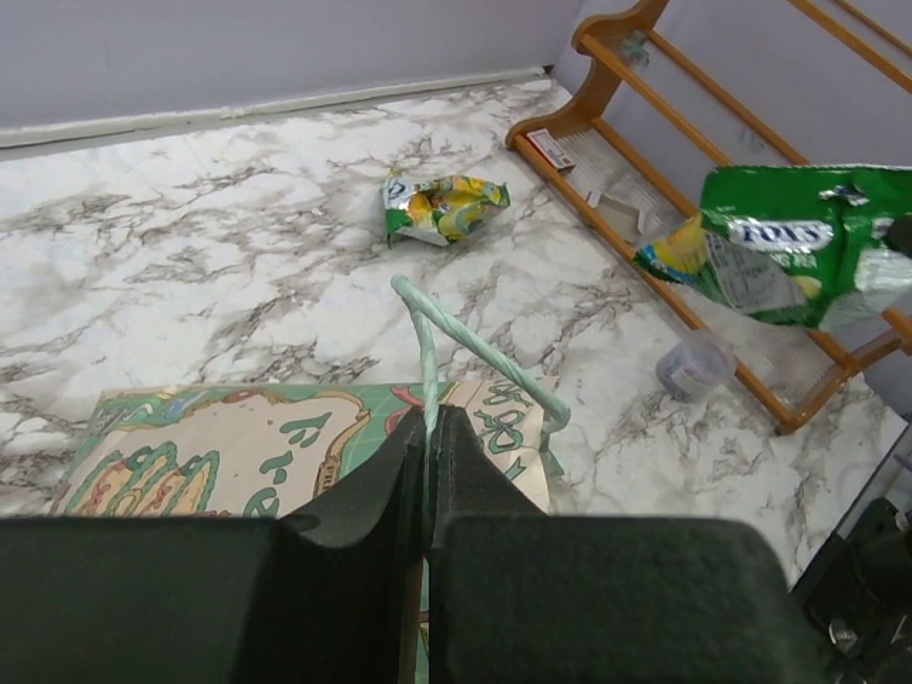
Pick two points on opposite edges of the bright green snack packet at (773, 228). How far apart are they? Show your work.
Physical span ≈ 7.8 cm
Edge pixels: (773, 167), (773, 322)
Span in pixels = 322 - 167 = 155 px
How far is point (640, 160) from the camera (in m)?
0.794
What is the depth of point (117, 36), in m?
0.511
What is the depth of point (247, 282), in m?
0.501
